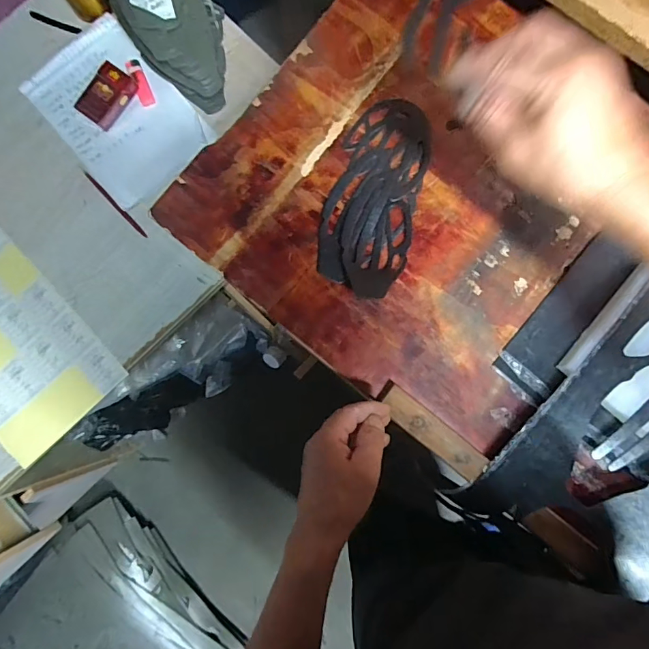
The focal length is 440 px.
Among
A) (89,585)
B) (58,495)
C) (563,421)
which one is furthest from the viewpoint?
(89,585)

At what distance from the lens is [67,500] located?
105.7 centimetres

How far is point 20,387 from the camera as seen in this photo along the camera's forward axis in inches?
25.83

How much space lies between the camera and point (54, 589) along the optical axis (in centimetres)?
113.2

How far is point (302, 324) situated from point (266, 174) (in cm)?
19.4

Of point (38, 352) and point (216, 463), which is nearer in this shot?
point (38, 352)

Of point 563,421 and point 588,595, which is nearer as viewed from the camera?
point 588,595

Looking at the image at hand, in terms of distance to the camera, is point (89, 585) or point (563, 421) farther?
point (89, 585)

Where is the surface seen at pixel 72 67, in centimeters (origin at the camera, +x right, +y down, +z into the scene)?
(-39.6, -40.5, 69.5)

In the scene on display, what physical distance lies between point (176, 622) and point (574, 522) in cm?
110.6

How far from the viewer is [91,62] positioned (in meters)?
0.69

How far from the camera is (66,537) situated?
1.18m

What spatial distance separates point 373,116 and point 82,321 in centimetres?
51.2

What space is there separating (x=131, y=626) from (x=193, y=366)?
68.6 centimetres

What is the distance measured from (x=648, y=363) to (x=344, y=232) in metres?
0.37

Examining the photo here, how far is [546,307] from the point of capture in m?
0.53

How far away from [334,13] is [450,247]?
0.35 metres

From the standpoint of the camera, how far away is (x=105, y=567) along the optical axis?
3.795 ft

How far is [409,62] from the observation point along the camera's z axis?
1.863 ft

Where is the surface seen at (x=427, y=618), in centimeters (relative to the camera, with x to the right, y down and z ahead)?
(8.5, 24.2, 36.4)

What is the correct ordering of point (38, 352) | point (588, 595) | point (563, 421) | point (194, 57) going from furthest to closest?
1. point (38, 352)
2. point (194, 57)
3. point (563, 421)
4. point (588, 595)

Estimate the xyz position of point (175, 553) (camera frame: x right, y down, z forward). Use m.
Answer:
(-0.445, 0.684, 1.321)

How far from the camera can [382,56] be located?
1.864ft
